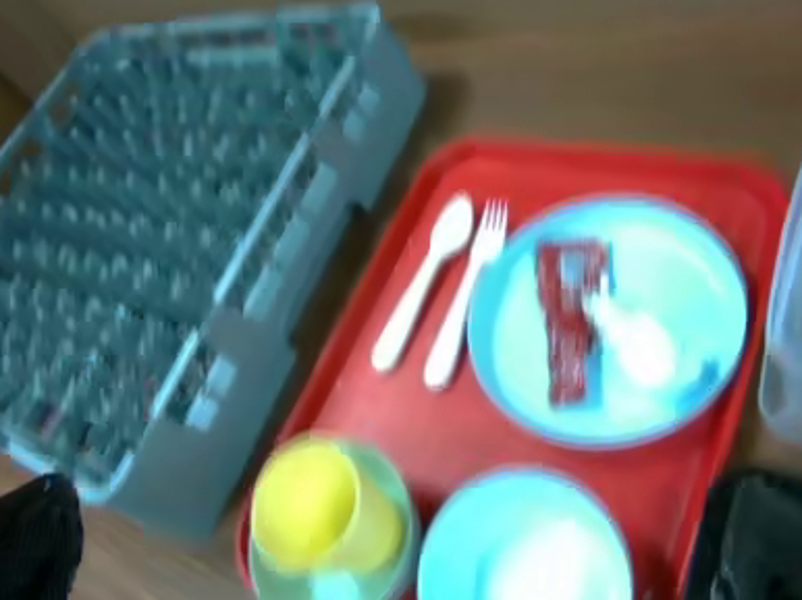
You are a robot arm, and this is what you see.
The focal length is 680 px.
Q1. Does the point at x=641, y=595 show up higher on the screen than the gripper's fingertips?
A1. No.

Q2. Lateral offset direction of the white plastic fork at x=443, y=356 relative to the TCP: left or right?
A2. Looks like right.

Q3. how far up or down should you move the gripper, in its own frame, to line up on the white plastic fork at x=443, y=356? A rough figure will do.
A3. Go 20cm down.

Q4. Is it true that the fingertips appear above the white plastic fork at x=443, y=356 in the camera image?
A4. No.

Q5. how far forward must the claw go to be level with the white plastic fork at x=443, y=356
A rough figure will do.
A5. Around 36cm forward.

